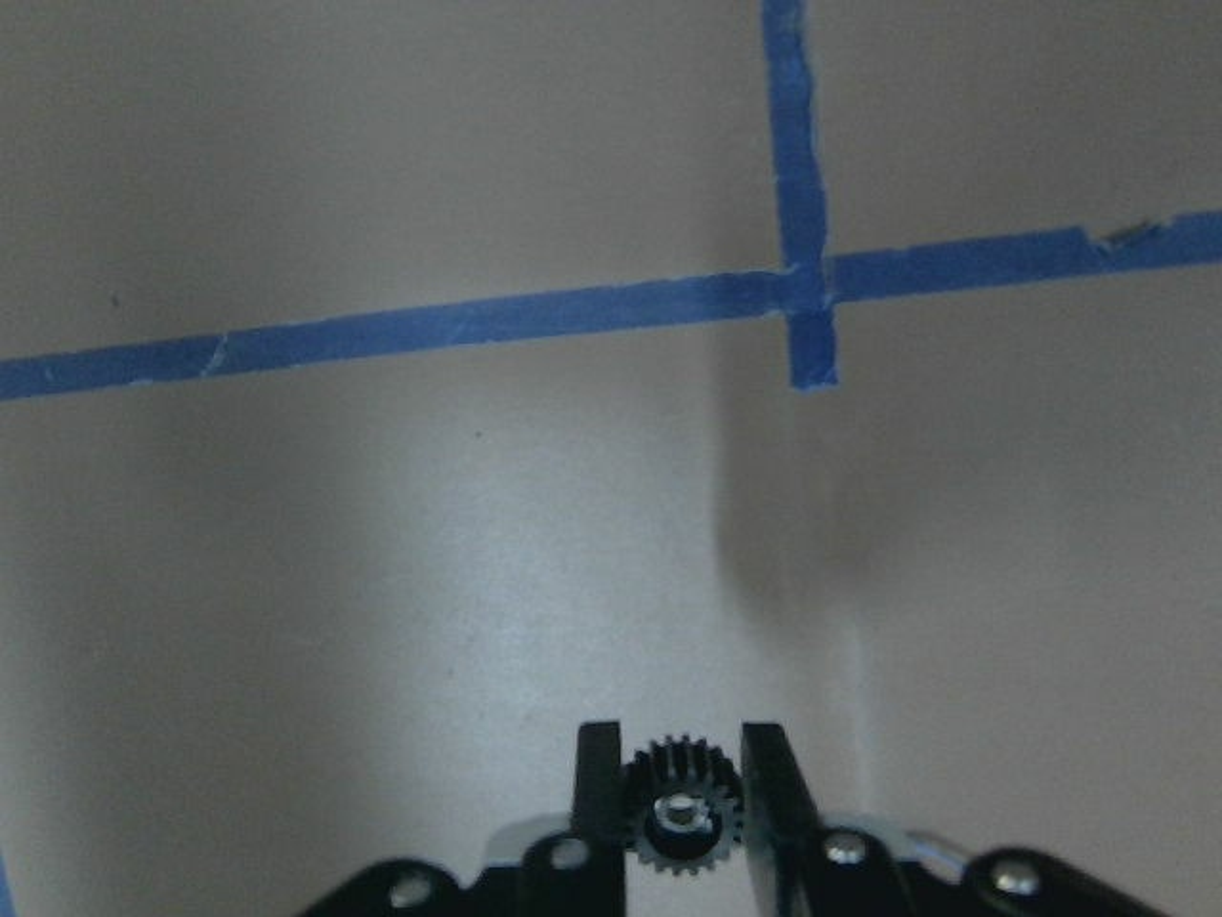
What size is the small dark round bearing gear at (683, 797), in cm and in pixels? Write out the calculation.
Physical size ≈ 2.1 cm
Edge pixels: (683, 736), (683, 870)
Size in the image = 870 - 736 = 134 px
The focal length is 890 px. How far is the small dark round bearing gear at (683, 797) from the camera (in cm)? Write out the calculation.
Depth = focal length * physical size / size in the image = 890 * 2.1 / 134 = 13.9 cm
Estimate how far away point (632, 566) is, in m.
0.205
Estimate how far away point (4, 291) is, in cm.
22.2
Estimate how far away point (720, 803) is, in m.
0.128
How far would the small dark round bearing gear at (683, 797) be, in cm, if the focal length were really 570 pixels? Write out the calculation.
Depth = focal length * physical size / size in the image = 570 * 2.1 / 134 = 8.9 cm
